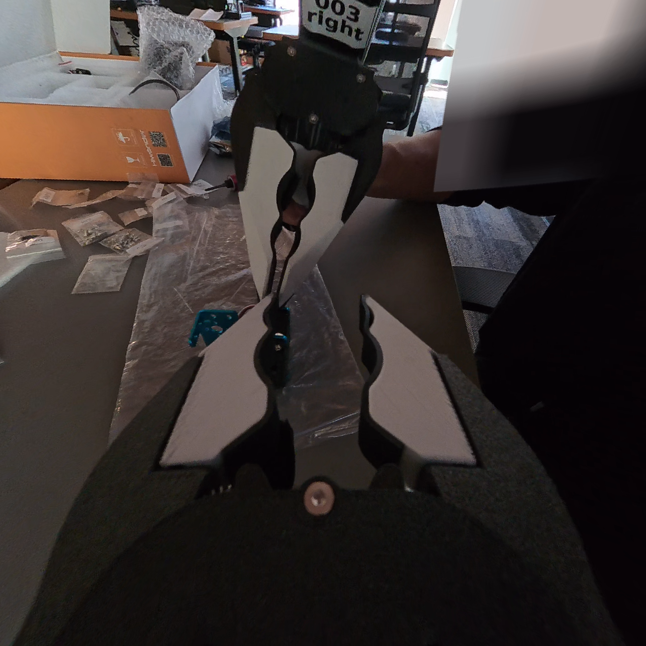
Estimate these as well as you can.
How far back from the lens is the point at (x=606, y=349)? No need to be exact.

roughly 0.20 m

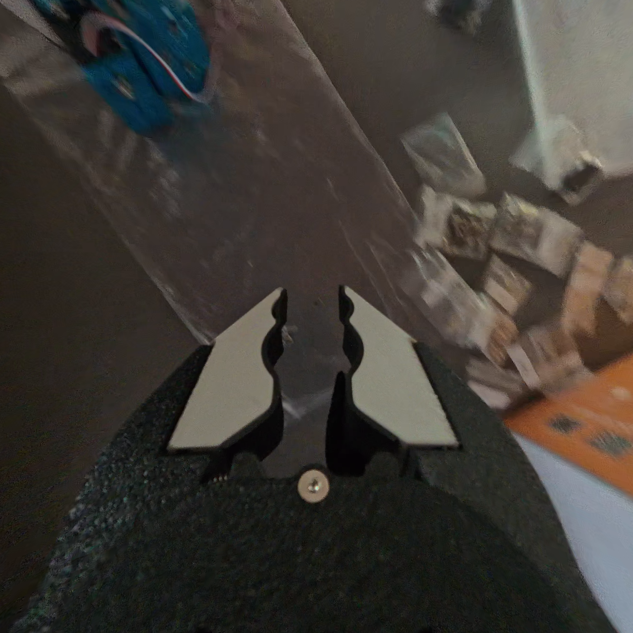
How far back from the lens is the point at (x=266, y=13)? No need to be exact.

roughly 0.18 m

